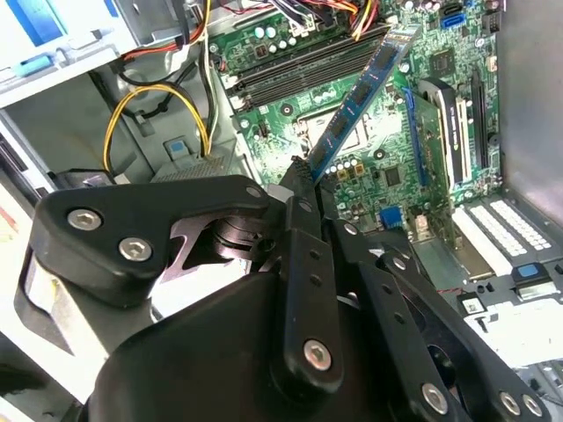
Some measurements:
Seen from the camera, which is farther off, the spot at <491, 236> or the spot at <108, 142>?
1) the spot at <108, 142> 2) the spot at <491, 236>
Answer:
2
the depth at the spot at <381, 287>?
1) 3 cm 2) 9 cm 3) 2 cm 4) 6 cm
Answer:
2
How much distance separates the camera from the spot at <108, 246>?
1) 3 cm 2) 14 cm 3) 7 cm
Answer:
3
What distance is the spot at <476, 71> from the camera at?
1) 10 cm 2) 17 cm 3) 31 cm
Answer:
3
Estimate depth: the spot at <449, 331>.
1) 14 cm 2) 9 cm
Answer:
2
What's the distance from my viewpoint to the spot at <429, 98>?
1) 267 cm 2) 126 cm 3) 60 cm 4) 28 cm
Answer:
4
How far is it from the spot at <449, 331> over to the spot at <429, 98>?
1) 24 cm 2) 52 cm
Answer:
1
